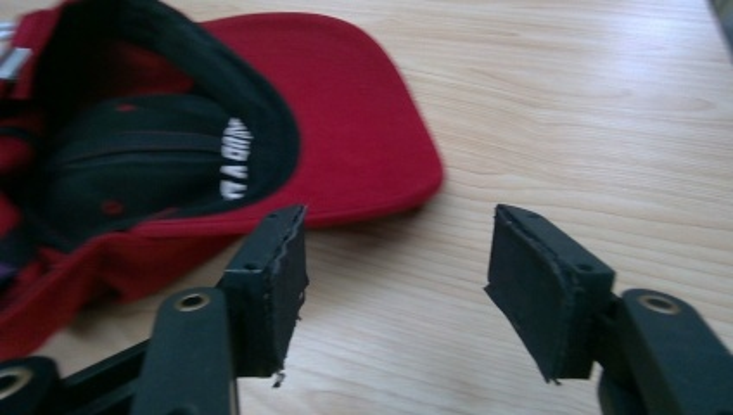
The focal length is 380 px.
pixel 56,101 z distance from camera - 20.8 centimeters
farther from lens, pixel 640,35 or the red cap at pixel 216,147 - pixel 640,35
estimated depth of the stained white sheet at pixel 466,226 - no stained white sheet in view
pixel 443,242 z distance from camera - 17.1 centimeters
